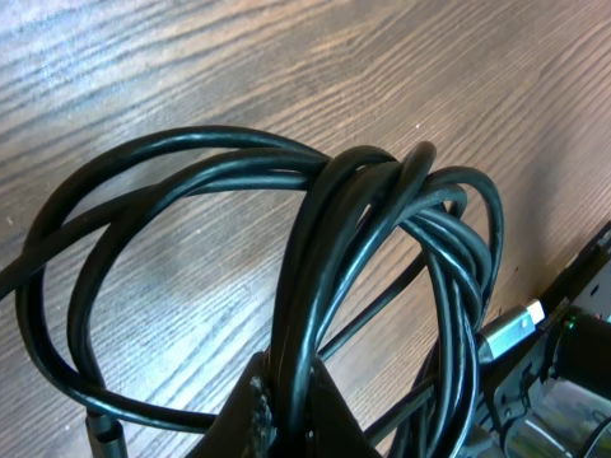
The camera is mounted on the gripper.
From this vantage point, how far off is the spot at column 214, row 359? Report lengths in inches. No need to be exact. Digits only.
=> 9
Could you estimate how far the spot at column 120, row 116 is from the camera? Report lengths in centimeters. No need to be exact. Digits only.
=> 18
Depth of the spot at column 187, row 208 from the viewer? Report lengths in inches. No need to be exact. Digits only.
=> 8
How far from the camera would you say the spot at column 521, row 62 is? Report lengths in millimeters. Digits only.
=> 315
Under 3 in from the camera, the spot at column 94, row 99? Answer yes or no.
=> no
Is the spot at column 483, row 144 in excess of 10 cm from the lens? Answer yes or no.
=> yes
